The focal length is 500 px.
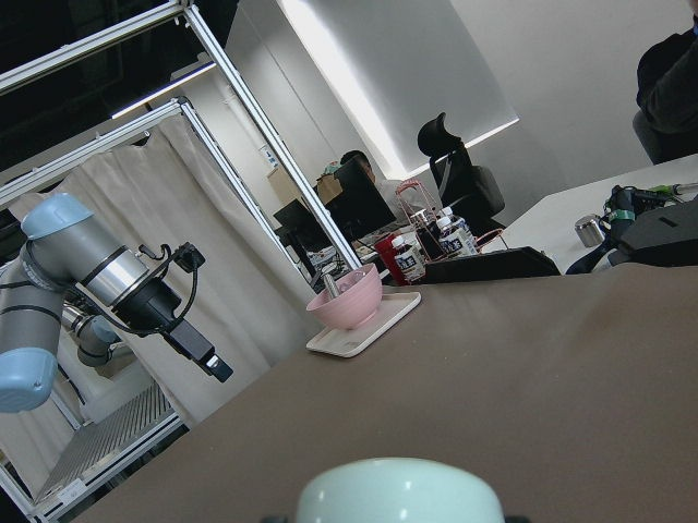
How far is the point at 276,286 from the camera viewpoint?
1.936m

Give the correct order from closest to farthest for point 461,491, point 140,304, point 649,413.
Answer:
point 461,491, point 649,413, point 140,304

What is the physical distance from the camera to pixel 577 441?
1.462ft

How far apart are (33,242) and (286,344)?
1295 millimetres

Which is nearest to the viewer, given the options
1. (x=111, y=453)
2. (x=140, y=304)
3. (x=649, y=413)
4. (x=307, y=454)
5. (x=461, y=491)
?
(x=461, y=491)

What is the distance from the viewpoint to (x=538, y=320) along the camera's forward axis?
69.4cm

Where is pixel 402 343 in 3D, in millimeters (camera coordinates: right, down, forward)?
(96, 153, 917)

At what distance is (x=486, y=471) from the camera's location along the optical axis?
483 mm

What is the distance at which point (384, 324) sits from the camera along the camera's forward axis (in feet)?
3.427

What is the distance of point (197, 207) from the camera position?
1906mm

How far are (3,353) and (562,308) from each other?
0.743 meters

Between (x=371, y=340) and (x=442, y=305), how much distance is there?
160 millimetres

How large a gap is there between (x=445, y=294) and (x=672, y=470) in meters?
0.671

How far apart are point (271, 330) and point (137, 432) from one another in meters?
0.607

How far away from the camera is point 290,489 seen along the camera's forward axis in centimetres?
67.5

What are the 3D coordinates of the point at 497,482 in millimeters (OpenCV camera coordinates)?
(135, 203, 460)

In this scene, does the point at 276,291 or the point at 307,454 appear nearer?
the point at 307,454

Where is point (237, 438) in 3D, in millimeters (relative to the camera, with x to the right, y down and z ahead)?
(-221, 350, 986)

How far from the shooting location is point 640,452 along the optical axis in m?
0.395

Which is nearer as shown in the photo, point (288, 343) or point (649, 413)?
point (649, 413)

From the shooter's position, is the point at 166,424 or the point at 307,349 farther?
the point at 166,424

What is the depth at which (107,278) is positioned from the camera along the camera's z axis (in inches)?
26.80

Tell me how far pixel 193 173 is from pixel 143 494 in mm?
1195
